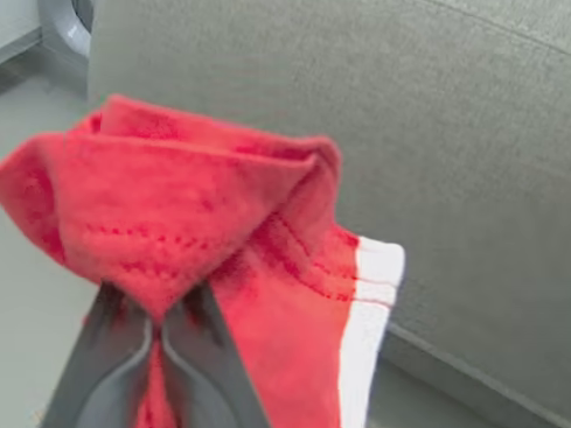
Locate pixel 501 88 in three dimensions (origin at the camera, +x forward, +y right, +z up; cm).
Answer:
(33.4, 11.0, 6.6)

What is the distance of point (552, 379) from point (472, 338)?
0.174 feet

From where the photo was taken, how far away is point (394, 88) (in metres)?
0.346

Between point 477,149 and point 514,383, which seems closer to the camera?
point 477,149

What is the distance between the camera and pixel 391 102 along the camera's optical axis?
34.8cm

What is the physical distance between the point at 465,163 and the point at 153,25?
0.216 m

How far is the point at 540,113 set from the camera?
1.089ft

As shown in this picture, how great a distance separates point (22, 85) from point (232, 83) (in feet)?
1.533

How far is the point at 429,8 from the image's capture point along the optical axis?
1.112ft

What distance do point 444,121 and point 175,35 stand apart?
6.94 inches

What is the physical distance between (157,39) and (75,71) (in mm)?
429

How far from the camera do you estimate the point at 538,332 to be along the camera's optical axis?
1.284 feet

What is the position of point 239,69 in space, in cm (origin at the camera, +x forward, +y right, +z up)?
(37.1, -2.8, 9.4)

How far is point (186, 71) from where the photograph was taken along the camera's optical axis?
38.7 cm

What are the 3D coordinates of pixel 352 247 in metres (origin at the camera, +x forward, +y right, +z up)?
(0.139, 0.015, -0.008)

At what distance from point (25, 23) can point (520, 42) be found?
55.7 cm

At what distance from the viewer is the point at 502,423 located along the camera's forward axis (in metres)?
0.489

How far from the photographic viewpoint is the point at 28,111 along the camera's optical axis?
0.680 meters

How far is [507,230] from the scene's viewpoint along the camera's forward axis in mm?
359
